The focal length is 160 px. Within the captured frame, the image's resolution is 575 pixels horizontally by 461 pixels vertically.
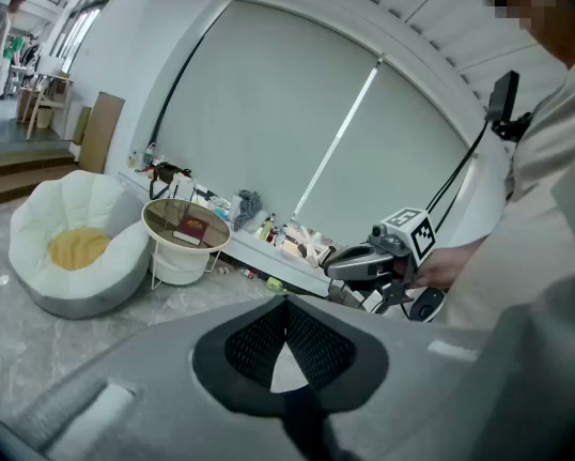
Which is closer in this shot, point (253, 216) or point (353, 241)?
point (253, 216)

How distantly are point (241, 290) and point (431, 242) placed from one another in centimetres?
140.1

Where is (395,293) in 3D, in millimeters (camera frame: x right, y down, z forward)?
(183, 110, 237)

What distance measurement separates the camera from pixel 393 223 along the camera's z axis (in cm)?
24.5

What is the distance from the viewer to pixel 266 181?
1449mm

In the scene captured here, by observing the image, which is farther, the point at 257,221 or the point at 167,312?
the point at 257,221

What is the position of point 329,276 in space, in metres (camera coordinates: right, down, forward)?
(0.063, 0.069, 0.234)

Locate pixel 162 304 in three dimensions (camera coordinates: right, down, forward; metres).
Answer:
(-0.791, 0.487, 0.848)

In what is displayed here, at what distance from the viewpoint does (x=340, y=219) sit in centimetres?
157.9

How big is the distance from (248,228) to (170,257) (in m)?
0.697

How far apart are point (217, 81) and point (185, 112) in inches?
17.65

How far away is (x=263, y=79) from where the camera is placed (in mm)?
1123

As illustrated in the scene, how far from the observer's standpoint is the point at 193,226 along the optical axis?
0.895 m

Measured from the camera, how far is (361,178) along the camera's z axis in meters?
1.437

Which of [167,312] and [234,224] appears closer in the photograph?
[167,312]

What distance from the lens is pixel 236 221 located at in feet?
4.483

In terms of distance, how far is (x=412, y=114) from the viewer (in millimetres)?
1184

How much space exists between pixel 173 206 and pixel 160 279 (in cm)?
54.6

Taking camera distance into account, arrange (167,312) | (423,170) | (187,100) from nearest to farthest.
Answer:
(167,312) < (187,100) < (423,170)

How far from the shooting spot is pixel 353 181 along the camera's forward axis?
1449 millimetres

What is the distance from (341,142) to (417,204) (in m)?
1.139

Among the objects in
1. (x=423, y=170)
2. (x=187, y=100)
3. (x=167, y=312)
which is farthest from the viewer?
(x=423, y=170)

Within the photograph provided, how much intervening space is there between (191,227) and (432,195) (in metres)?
2.388
